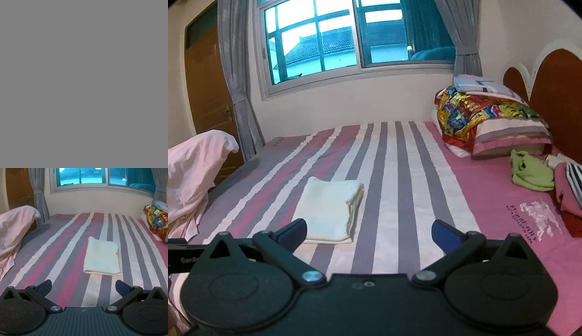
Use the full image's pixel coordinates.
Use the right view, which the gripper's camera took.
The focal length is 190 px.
**Which of the bright patterned pillow near 478,110 and pixel 344,139 is at the greater distance from the camera? Format: JSON**
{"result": "pixel 344,139"}

**Is pixel 212,112 farther from the camera than pixel 283,164? Format: JSON**
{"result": true}

**Give me the depth of pixel 232,46. Measure in feet. Format: JSON**
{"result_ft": 3.4}

